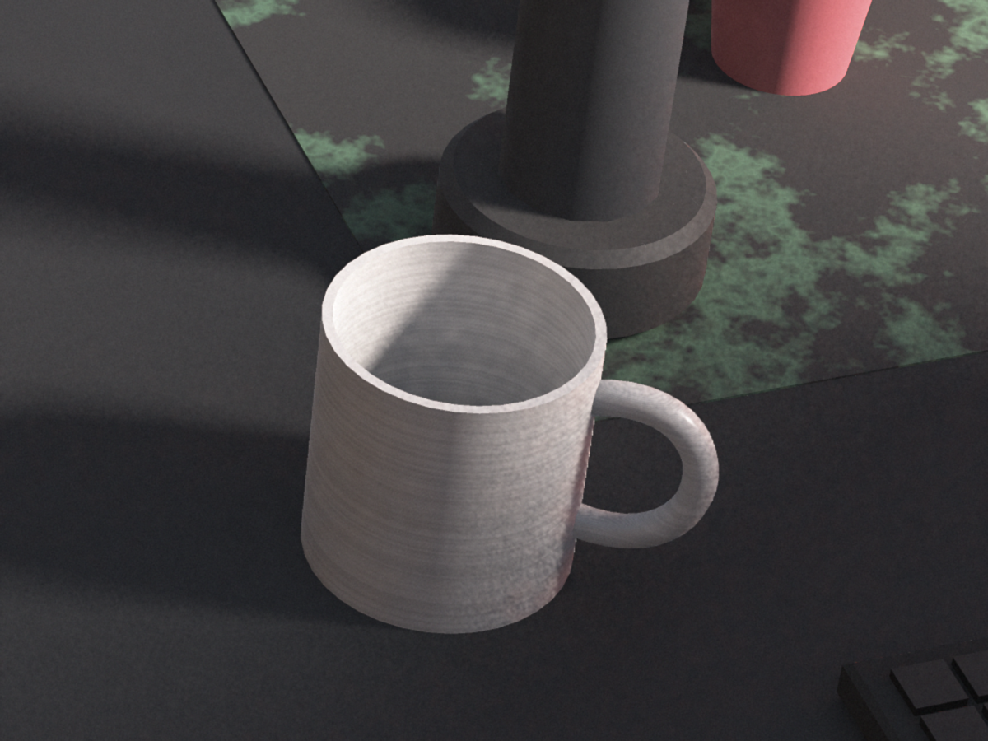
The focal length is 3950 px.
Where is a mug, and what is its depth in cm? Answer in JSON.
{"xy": [465, 476], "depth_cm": 105.8}
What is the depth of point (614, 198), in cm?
118.5
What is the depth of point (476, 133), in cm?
121.9
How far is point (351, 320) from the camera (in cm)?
109.9
